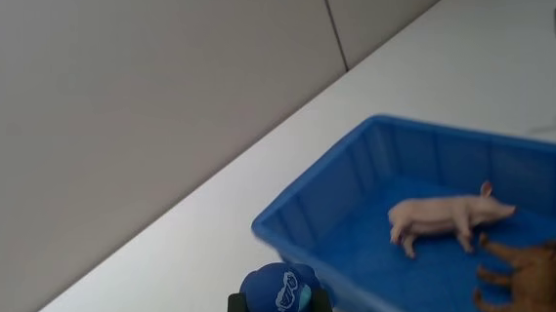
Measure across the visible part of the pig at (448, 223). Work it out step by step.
Real span ~ 9.5 cm
Endpoints: (390, 236), (515, 209)
Apparent span = sqrt((515 - 390)**2 + (236 - 209)**2) = 128 px
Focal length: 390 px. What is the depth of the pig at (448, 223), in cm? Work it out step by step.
Distance = focal length * real span / apparent span = 390 * 9.5 / 128 = 28.9 cm
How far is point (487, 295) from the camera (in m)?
0.266
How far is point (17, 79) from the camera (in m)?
0.401
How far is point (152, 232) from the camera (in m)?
0.498
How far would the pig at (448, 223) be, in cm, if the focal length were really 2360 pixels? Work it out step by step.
Distance = focal length * real span / apparent span = 2360 * 9.5 / 128 = 175.2 cm
